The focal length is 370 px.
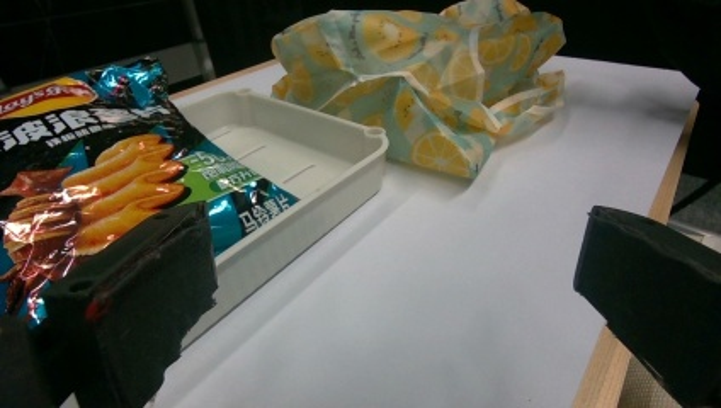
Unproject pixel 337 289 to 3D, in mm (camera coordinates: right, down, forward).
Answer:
(-14, 50, 217)

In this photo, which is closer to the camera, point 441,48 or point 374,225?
point 374,225

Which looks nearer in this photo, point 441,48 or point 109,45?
point 441,48

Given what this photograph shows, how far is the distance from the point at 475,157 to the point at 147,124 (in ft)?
0.73

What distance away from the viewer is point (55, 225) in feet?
0.56

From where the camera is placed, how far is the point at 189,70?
68.80 inches

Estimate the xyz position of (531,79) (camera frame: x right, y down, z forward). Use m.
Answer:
(0.179, -0.131, 0.384)

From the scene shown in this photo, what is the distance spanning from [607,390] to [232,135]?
0.35 meters

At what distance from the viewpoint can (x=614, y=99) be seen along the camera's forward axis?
0.42 meters

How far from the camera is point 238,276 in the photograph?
0.20m

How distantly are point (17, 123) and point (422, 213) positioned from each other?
254mm

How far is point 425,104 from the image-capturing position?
0.956 feet

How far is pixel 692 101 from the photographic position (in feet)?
1.33

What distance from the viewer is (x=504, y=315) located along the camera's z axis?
19.7cm

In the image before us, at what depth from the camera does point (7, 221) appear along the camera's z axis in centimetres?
16.7

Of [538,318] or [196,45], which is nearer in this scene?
[538,318]

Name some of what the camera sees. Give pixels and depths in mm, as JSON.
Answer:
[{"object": "bag", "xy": [102, 182], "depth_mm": 189}]

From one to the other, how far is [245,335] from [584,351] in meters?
0.17
